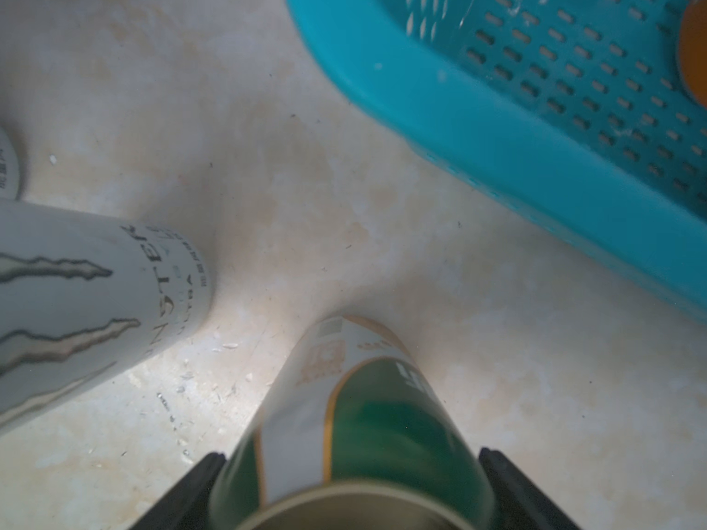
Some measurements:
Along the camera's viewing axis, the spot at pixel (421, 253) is 15.8 centimeters out.
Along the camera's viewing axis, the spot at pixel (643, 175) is 15.7 centimeters out.
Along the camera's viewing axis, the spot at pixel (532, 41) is 15.3 centimeters out.
